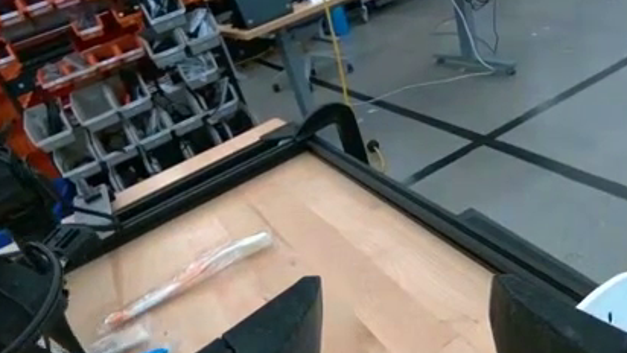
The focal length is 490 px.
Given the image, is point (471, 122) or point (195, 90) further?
point (471, 122)

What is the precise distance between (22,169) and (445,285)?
1.628 feet

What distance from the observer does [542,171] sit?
1.94 metres

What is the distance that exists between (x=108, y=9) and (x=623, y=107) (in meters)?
2.25

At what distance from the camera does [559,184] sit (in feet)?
5.97

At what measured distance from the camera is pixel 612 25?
9.803ft

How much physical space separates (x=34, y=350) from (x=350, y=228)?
1.008 feet

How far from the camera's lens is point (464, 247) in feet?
1.39

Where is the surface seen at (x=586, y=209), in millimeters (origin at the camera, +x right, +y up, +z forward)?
(967, -115, 1654)

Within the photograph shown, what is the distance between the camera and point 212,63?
2213mm

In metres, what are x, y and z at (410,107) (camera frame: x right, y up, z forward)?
(0.576, 0.406, 2.908)

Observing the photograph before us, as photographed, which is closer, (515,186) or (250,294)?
(250,294)

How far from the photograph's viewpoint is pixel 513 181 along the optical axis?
1939 millimetres

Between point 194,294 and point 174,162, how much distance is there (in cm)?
187.3

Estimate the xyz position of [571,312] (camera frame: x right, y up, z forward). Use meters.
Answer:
(0.044, -0.023, 0.079)

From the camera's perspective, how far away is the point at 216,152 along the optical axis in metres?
0.80

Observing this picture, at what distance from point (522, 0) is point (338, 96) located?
187.8 centimetres

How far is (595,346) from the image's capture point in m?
0.07

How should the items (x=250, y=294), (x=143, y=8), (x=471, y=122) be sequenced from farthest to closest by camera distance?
(x=471, y=122) → (x=143, y=8) → (x=250, y=294)

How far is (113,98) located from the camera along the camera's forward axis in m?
2.13

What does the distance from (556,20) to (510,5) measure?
2.180ft

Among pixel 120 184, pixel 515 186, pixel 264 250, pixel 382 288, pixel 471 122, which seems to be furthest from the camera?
pixel 471 122
